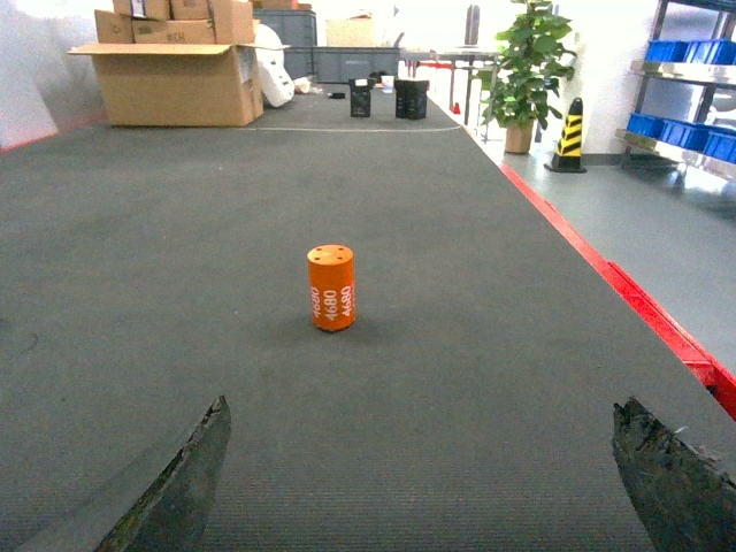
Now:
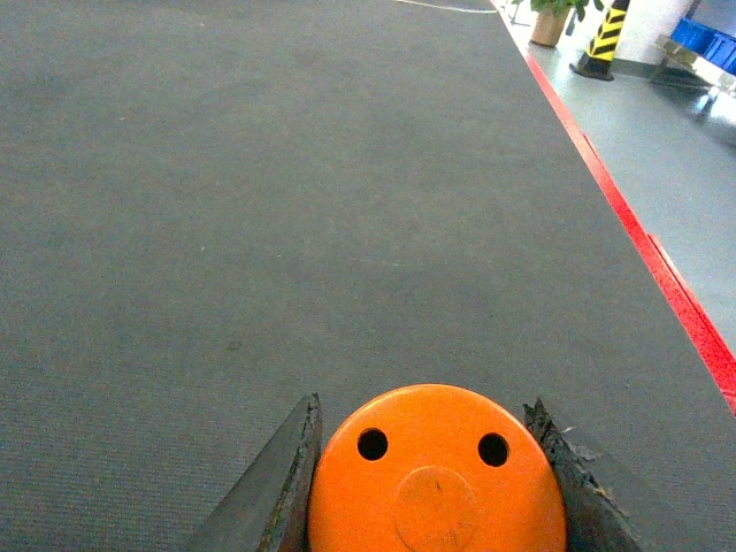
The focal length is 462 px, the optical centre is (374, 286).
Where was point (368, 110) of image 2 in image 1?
[360, 207]
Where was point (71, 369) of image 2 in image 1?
[142, 400]
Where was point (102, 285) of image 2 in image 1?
[160, 345]
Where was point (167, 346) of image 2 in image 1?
[214, 378]
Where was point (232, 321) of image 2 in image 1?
[264, 356]
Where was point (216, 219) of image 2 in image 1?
[245, 292]
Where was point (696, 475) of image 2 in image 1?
[666, 422]
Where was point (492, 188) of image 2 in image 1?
[469, 246]
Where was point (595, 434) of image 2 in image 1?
[574, 402]
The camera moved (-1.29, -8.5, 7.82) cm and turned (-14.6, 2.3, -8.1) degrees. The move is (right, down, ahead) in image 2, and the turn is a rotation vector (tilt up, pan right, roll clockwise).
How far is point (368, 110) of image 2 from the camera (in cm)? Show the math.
Match in image 1: (360, 207)
Lens distortion: small
Corrected for the turn = (360, 207) rotated by (14.6, -2.3, 8.1) degrees = (360, 75)
Shift in y = 75 - 110 = -35 px
Pixels from centre = 75 - 286 = -211 px
Depth = (focal length * move down - pixels from centre * move ahead) / shift = (462 * (-8.5) - (-211) * 7.82) / (-35) = (-3927 - (-1650.02)) / (-35) = -2276.98 / (-35) = 65.1 cm
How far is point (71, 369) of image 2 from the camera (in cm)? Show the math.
Match in image 1: (142, 400)
Lens distortion: small
Corrected for the turn = (142, 400) rotated by (14.6, -2.3, 8.1) degrees = (118, 247)
Shift in y = 247 - 369 = -122 px
Pixels from centre = 247 - 286 = -39 px
Depth = (focal length * move down - pixels from centre * move ahead) / shift = (462 * (-8.5) - (-39) * 7.82) / (-122) = (-3927 - (-304.98)) / (-122) = -3622.02 / (-122) = 29.7 cm
